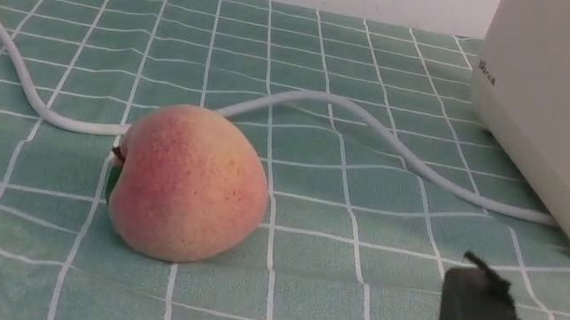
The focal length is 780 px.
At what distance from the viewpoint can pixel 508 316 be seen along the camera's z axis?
0.10 meters

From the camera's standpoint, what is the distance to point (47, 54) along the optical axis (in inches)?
18.56

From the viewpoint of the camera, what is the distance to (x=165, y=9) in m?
0.58

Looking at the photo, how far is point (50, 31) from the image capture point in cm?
49.8

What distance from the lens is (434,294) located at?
0.33 m

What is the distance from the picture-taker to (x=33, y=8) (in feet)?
1.71
